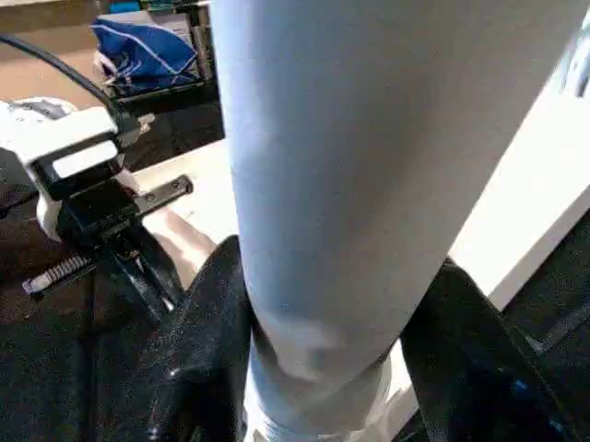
1. What's the distance to point (110, 183) from the camera position?
(A) 286 millimeters
(B) 582 millimeters
(C) 141 millimeters
A
2. How far apart, point to point, are point (55, 172) and point (110, 183)?
(A) 45 millimeters
(B) 110 millimeters
(C) 29 millimeters
(D) 71 millimeters
A
3. Does the camera see point (125, 239) at a greater distance than point (55, 172)?
(A) Yes
(B) No
A
